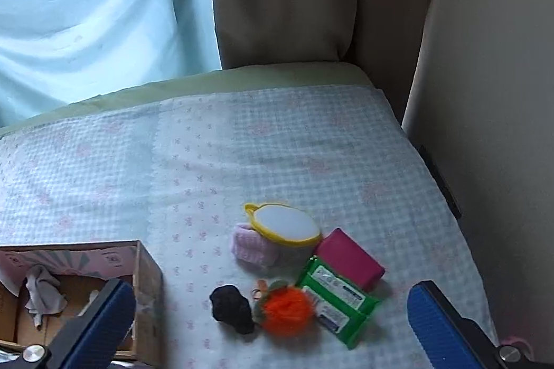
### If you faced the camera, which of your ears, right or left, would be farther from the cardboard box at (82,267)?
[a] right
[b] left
b

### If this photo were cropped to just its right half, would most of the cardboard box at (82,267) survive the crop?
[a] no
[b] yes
a

